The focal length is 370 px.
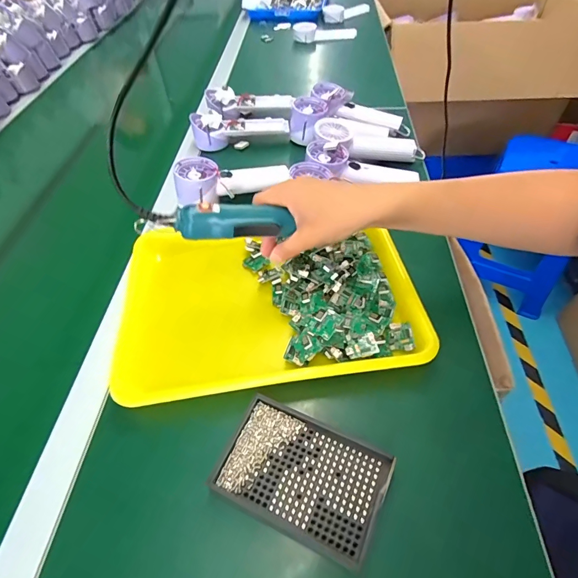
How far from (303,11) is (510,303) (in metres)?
1.133

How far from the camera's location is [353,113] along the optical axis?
66.5 cm

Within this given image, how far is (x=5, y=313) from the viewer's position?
935 mm

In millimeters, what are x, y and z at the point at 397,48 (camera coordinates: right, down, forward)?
(303, -669, 1026)

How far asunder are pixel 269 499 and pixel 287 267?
0.257 m

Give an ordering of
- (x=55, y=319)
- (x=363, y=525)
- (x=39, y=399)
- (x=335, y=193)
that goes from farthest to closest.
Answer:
(x=55, y=319) → (x=39, y=399) → (x=335, y=193) → (x=363, y=525)

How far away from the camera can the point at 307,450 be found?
330mm

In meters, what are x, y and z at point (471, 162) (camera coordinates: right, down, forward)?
(0.651, -0.450, 1.315)

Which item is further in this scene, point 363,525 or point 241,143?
point 241,143

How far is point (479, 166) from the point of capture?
130.9 cm

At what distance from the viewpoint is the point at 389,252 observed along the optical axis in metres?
0.466

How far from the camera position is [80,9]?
1018mm

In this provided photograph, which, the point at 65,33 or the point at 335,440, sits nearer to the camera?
the point at 335,440

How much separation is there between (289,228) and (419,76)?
940 millimetres

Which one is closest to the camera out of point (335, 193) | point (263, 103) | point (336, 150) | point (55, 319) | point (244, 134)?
point (335, 193)

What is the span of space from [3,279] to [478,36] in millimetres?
1432

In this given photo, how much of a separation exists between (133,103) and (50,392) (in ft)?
4.711

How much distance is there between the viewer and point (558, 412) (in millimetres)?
1052

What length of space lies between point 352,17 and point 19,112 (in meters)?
0.888

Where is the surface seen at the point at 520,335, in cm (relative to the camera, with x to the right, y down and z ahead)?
(75.6, 15.1, 120.5)

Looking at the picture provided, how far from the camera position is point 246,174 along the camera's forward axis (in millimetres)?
564

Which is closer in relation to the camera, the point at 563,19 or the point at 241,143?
the point at 241,143

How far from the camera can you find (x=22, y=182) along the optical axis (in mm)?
864
